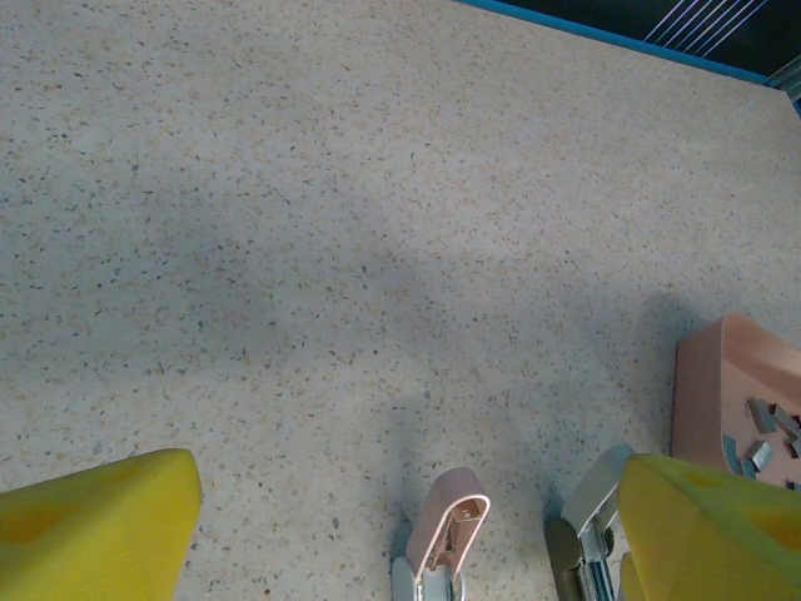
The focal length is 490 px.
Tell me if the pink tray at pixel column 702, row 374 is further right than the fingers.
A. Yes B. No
A
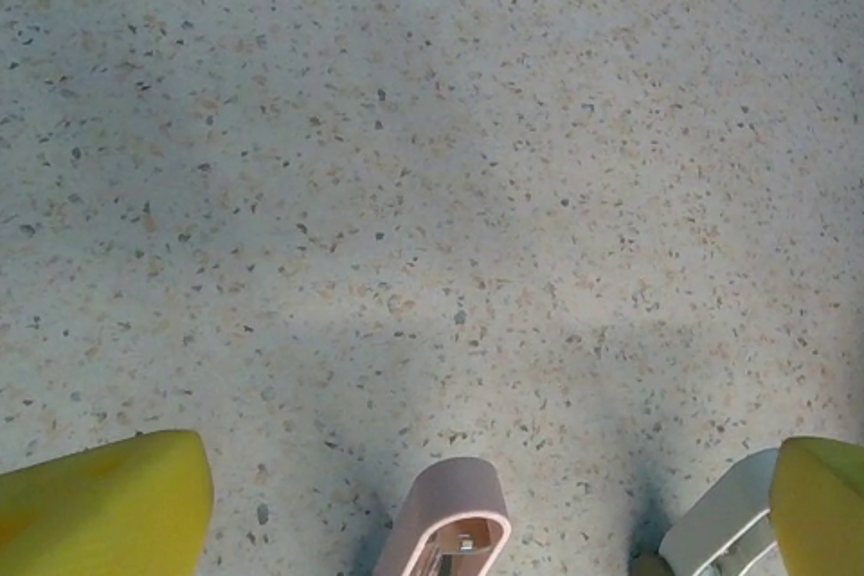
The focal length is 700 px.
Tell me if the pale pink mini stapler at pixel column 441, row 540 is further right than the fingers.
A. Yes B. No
B
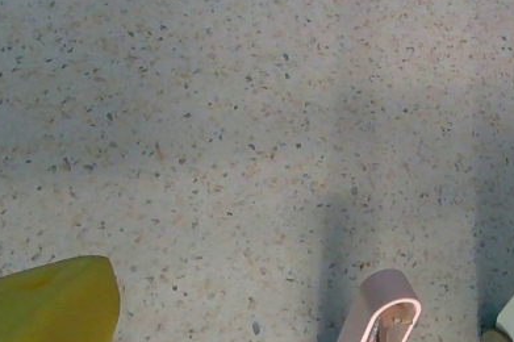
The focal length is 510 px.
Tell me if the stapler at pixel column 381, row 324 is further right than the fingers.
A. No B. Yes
B
